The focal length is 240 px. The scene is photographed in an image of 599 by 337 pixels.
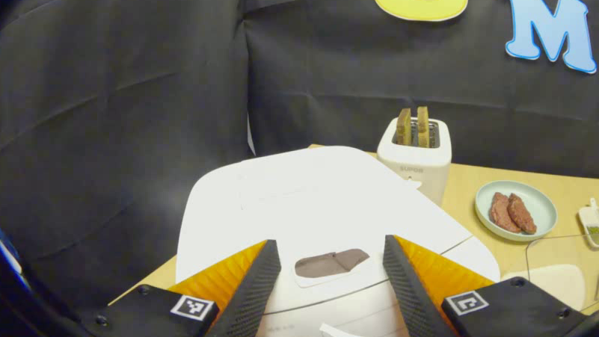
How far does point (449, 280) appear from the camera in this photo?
86 millimetres

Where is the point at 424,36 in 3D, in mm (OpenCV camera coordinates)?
(336, -402, 490)

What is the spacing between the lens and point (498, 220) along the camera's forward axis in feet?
1.153

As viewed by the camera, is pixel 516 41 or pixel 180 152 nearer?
pixel 516 41

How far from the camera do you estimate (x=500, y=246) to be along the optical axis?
0.316m

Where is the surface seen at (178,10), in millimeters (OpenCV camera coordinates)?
(-433, -569, 550)

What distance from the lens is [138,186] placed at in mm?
684

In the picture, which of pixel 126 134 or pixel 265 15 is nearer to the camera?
pixel 126 134

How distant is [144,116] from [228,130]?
0.360 m

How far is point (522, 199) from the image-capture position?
38.3cm

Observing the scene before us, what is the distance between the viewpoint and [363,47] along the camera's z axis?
0.597 meters

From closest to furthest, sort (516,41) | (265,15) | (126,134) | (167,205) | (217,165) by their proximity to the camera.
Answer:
(516,41)
(126,134)
(265,15)
(167,205)
(217,165)

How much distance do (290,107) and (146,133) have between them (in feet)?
1.719

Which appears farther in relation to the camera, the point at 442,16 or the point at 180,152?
the point at 180,152

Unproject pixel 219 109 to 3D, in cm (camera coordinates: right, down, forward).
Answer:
(-31.3, -24.7, 85.5)

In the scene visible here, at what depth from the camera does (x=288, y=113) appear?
0.867 metres

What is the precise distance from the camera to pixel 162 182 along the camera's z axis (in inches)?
29.89

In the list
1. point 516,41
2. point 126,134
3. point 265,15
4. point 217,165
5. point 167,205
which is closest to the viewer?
point 516,41

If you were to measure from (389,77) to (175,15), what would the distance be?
29.27 inches

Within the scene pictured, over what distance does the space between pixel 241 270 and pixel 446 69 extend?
0.685 metres

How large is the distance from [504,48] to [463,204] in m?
0.486

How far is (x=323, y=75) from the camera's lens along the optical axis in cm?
71.2

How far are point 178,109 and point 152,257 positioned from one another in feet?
2.169
